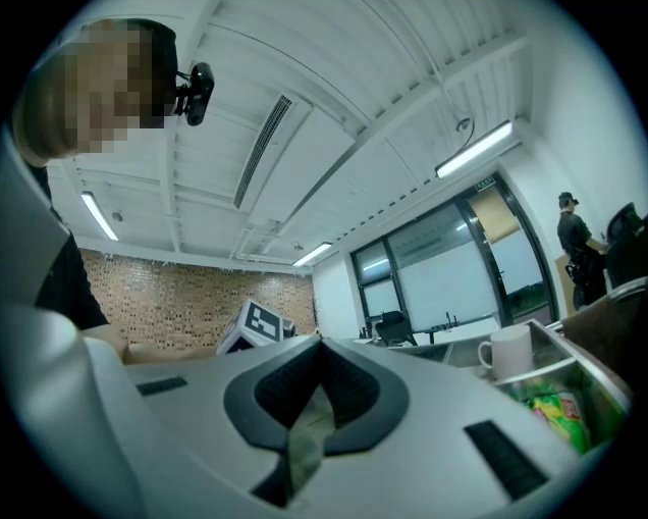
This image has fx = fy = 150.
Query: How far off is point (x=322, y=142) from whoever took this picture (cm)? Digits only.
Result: 121.9
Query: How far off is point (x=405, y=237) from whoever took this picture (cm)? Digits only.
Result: 290.2
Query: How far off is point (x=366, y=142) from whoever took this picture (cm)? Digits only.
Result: 138.4
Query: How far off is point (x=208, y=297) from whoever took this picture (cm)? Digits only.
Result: 273.2
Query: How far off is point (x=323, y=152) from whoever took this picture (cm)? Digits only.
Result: 132.7
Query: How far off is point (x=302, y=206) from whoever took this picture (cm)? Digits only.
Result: 212.9
